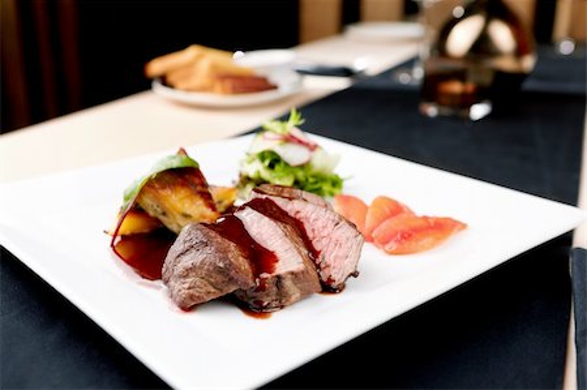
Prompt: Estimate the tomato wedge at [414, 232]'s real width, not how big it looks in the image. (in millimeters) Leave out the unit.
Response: 23

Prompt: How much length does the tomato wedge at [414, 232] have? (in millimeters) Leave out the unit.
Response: 59

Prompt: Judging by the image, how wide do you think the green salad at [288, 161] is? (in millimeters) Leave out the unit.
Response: 71

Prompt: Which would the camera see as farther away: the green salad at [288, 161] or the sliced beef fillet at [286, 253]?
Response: green salad

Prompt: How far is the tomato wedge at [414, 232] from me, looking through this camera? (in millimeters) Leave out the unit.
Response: 687

